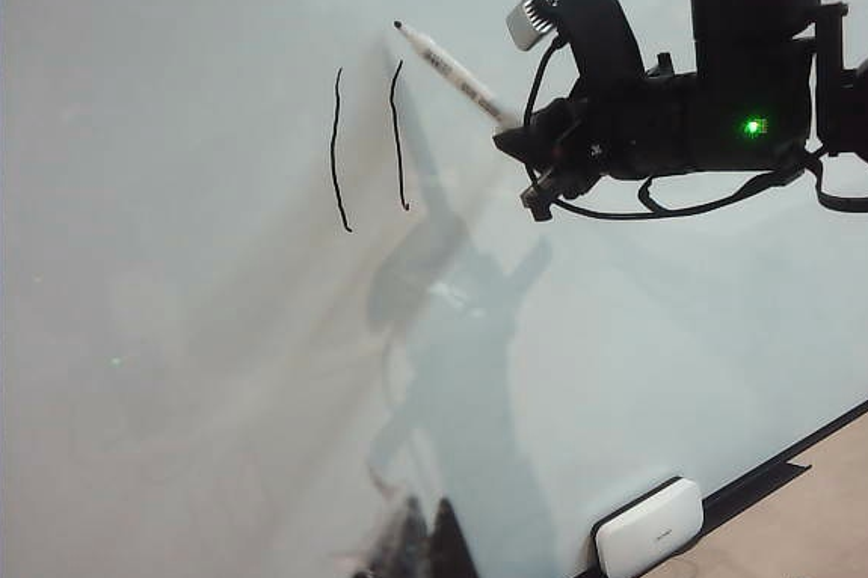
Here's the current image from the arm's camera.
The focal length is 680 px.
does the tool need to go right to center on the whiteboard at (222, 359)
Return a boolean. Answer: false
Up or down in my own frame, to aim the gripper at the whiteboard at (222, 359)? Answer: down
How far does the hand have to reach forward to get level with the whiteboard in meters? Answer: 0.327
